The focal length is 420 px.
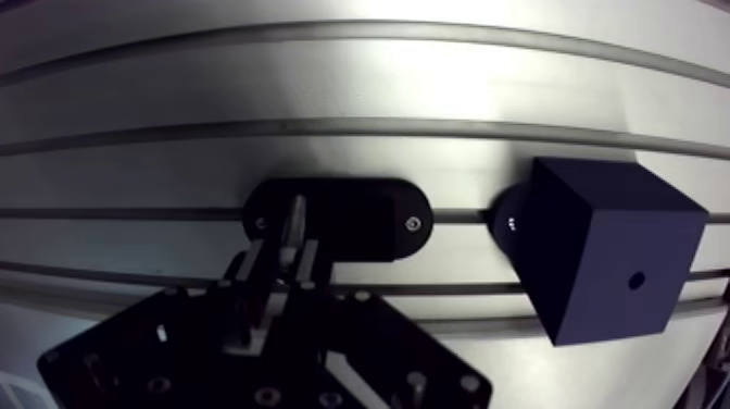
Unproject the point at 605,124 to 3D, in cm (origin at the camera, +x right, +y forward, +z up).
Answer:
(13.9, 20.3, 5.2)

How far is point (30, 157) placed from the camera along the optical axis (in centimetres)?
21.8

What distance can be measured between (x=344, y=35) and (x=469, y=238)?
5.19 inches

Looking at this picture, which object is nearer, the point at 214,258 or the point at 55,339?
the point at 214,258

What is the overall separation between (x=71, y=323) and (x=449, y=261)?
0.286 meters

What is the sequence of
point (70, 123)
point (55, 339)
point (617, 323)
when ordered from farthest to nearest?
point (55, 339) → point (70, 123) → point (617, 323)

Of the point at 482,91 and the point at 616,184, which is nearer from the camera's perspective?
the point at 616,184

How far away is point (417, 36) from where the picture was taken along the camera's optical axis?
7.66 inches

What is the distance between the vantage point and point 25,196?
0.231m

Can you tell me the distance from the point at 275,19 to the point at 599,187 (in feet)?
0.579

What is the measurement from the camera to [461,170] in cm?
21.8

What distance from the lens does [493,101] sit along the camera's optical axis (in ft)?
0.662

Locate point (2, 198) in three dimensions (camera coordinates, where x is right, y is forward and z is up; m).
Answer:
(-0.275, 0.232, 0.013)

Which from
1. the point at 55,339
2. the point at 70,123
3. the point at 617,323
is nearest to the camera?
the point at 617,323

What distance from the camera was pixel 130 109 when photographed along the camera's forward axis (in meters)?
0.206

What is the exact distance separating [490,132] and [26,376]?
0.473 metres

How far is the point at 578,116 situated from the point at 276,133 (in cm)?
16.5

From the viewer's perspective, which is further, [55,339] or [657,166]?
[55,339]

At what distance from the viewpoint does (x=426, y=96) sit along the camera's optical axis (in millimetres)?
202

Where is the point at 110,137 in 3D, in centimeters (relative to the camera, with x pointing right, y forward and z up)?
(-15.3, 21.8, 4.8)

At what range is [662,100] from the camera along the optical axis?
0.194 m

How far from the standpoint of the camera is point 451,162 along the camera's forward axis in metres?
0.217

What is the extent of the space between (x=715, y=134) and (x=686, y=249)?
0.372ft
